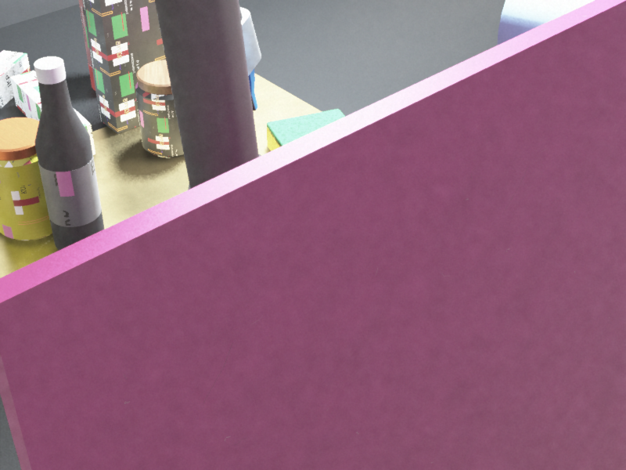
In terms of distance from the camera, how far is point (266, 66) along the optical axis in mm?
1476

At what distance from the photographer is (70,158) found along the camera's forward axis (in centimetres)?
100.2

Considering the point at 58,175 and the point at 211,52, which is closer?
the point at 211,52

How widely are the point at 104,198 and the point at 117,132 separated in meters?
0.16

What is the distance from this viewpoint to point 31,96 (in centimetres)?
128.3

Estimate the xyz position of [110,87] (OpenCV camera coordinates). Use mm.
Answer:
(-276, -201, 1255)

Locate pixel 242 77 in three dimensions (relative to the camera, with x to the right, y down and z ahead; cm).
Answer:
(-6.3, -14.1, 82.5)

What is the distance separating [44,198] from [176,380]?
49.0cm

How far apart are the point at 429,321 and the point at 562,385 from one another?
432 mm

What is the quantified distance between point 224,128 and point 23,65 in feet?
2.25

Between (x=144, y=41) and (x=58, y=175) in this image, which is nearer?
(x=58, y=175)

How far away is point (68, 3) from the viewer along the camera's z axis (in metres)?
1.65

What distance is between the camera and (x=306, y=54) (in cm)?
151.1

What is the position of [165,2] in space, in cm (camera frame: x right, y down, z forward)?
(-12.3, -19.4, 76.8)

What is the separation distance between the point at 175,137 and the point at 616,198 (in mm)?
564

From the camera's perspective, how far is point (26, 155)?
1.03 metres

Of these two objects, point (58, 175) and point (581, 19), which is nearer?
point (581, 19)

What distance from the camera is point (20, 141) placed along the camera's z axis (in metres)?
1.03

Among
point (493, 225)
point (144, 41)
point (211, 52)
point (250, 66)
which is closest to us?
point (211, 52)

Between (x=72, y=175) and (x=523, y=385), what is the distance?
59.5cm

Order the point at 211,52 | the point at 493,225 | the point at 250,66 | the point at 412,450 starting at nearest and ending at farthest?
the point at 211,52 < the point at 493,225 < the point at 412,450 < the point at 250,66

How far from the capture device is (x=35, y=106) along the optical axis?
1279 millimetres

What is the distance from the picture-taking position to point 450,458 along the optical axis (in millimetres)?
1079
